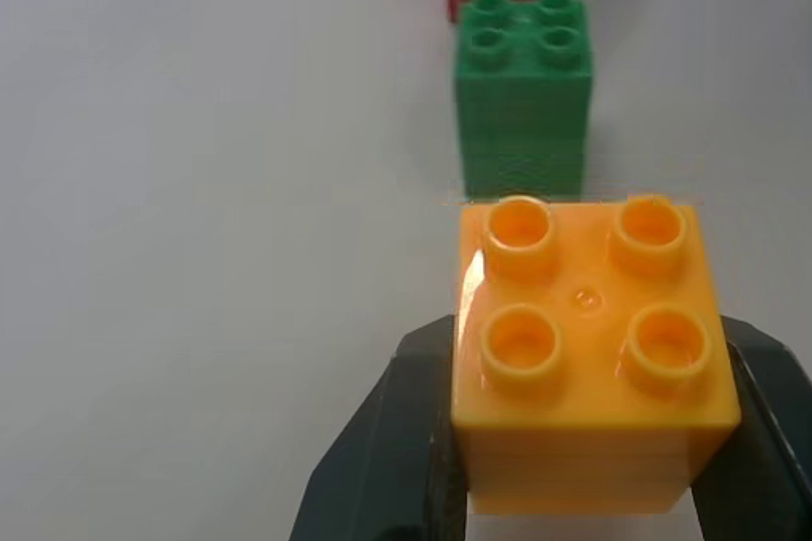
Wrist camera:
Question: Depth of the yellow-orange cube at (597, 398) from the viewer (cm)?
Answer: 7.1 centimetres

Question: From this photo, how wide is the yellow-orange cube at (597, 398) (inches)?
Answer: 1.3 inches

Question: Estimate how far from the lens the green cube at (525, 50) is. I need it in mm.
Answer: 146 millimetres

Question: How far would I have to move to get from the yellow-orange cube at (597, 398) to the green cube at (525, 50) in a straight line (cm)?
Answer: 10.1 centimetres

